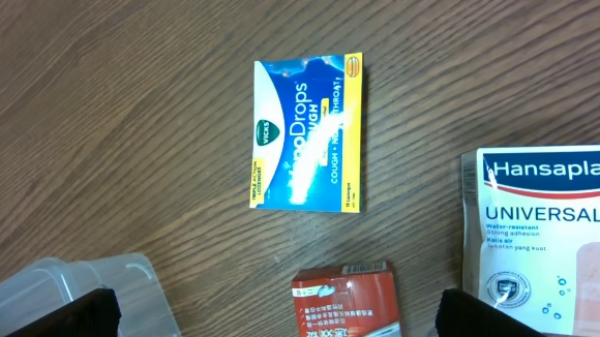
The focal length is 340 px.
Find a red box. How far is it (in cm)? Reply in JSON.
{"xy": [349, 320], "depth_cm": 22.6}
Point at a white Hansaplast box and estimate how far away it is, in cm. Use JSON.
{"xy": [540, 238], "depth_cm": 18.6}
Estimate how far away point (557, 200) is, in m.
0.185
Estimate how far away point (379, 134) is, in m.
0.253
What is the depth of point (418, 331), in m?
0.242
